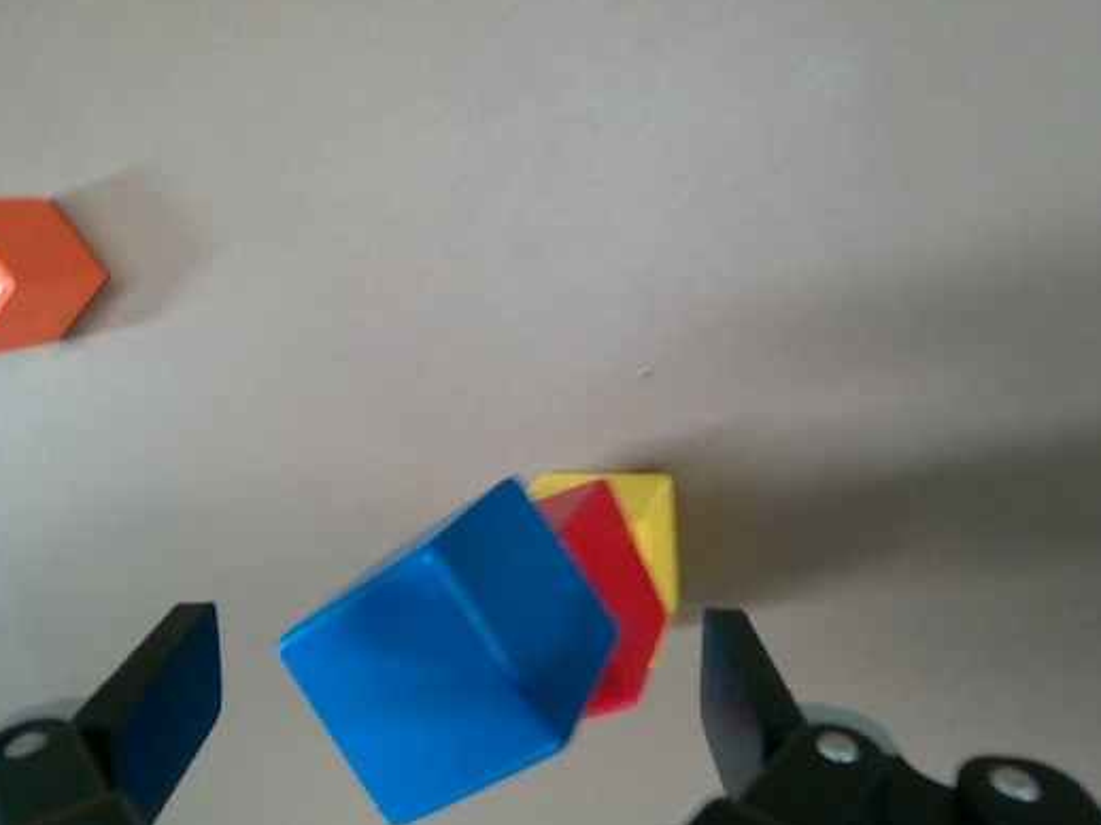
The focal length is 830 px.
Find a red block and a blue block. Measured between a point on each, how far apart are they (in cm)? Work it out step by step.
Red block: pixel (587, 519), depth ≈ 22.0 cm
Blue block: pixel (449, 668), depth ≈ 15.0 cm
Gap in the image plane ≈ 3.3 cm
Depth gap = 22.0 - 15.0 = 7.0 cm
Distance = √(gap in the image plane² + depth gap²) = √(3.3² + 7.0²) = 7.7 cm
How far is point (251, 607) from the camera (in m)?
0.370
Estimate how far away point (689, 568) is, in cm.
29.9
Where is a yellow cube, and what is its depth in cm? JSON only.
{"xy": [642, 496], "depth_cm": 27.6}
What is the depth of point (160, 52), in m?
0.346
